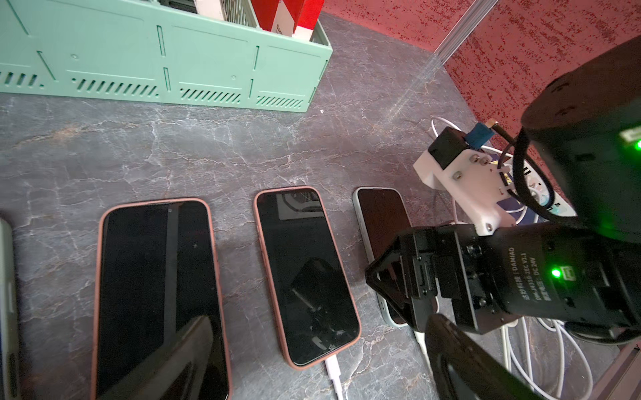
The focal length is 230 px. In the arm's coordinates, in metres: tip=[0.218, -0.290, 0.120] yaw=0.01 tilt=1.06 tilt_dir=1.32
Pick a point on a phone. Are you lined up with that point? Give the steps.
Phone: at (312, 300)
Where the gripper would land if lowered straight down: (261, 332)
Offset right in the image: about 0.041 m
Offset up in the image: about 0.023 m
Image right, in the arm's axes = (cos(yaw), sin(yaw)) = (cos(0.01), sin(0.01)) = (1.000, 0.010)
Image up, in the arm's axes = (-sin(yaw), cos(yaw)) = (-0.010, 1.000)
Move = offset right * image right + offset up * image up = 0.041 * (1.000, 0.010) + 0.023 * (-0.010, 1.000) = (0.041, 0.023) m
New position = tip + move = (0.218, -0.290) + (0.041, 0.023) = (0.259, -0.267) m
Length of the move = sqrt(0.041^2 + 0.023^2) = 0.047 m
Lined up (within 0.02 m)? 0.047 >= 0.02, so no
